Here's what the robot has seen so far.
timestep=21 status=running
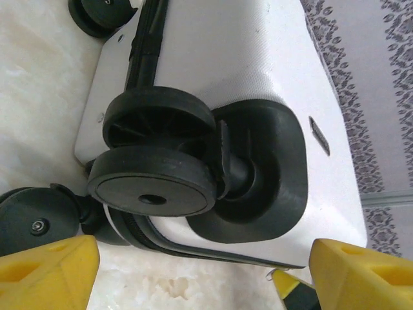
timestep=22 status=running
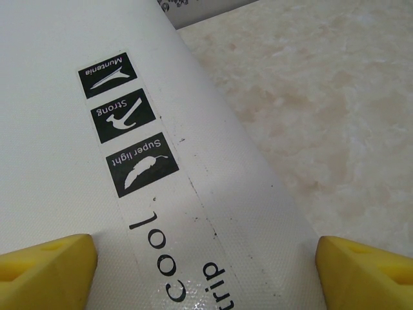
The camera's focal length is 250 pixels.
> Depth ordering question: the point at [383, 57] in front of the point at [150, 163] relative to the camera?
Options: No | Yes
No
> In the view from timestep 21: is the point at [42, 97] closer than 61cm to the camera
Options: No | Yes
Yes
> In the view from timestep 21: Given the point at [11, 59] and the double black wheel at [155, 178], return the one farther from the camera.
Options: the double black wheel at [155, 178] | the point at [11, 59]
the point at [11, 59]
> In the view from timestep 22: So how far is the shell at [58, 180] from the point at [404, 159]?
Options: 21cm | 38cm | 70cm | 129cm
38cm
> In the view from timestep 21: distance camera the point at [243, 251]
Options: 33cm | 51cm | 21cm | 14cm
21cm
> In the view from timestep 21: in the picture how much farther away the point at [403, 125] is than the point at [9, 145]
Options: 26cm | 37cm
37cm
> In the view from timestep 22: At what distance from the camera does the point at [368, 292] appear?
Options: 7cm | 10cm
7cm
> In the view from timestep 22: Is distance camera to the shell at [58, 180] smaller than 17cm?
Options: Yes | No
Yes
